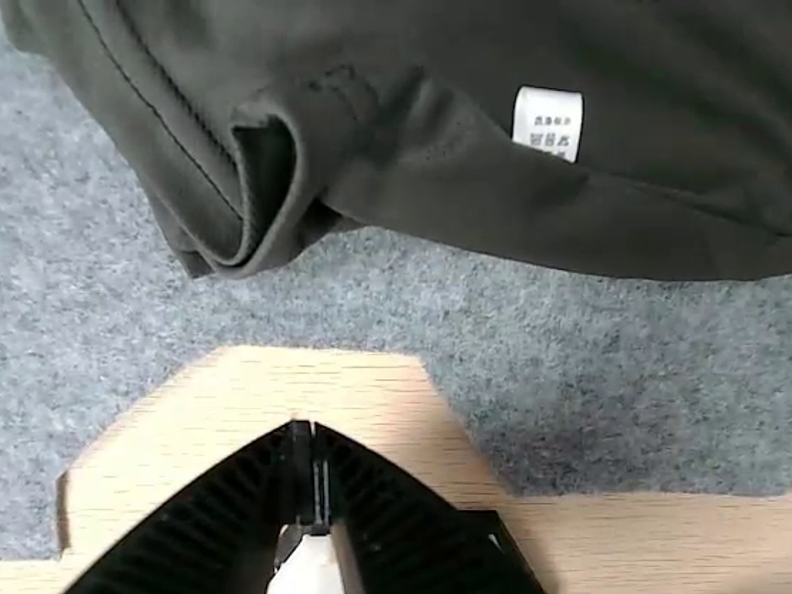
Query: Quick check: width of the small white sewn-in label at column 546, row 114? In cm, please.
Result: 1.8 cm
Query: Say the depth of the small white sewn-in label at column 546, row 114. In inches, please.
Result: 6.5 in
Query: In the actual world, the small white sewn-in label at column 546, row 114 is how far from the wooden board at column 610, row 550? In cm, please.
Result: 15.0 cm
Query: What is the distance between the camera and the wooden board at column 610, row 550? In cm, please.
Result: 22.5 cm
